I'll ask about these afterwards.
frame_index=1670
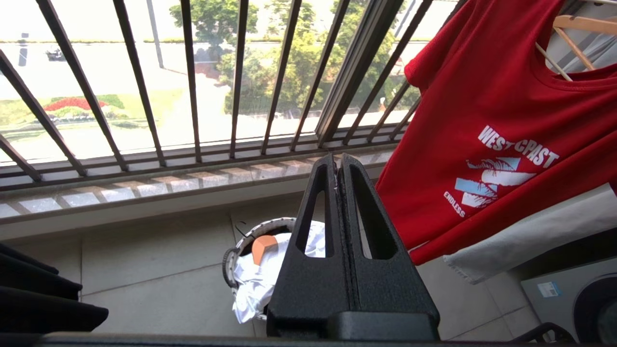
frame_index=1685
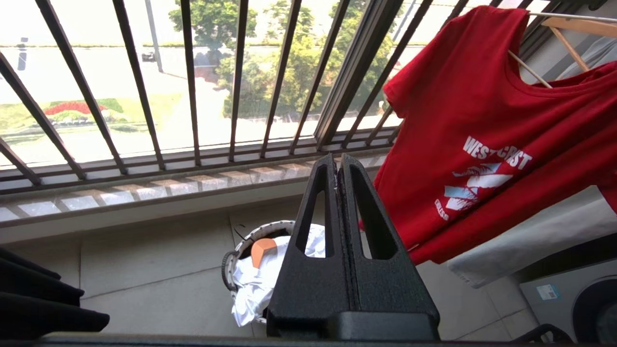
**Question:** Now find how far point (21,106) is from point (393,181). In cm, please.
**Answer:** 98.0

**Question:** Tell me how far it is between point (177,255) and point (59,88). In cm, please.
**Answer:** 74.9

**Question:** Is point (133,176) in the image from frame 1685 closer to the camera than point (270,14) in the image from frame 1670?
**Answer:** no

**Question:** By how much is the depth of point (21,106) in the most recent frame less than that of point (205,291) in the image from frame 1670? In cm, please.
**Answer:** 44.0

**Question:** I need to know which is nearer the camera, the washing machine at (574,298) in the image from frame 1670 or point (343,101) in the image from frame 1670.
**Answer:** point (343,101) in the image from frame 1670

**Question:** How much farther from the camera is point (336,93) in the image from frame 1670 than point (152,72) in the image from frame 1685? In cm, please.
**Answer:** 35.7

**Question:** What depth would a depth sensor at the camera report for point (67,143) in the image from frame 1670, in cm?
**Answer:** 96.8

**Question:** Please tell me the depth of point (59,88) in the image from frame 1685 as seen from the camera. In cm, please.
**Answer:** 79.4

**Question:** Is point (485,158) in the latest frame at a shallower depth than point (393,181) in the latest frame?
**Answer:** yes

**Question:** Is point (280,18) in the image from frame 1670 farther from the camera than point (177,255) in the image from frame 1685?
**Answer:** no

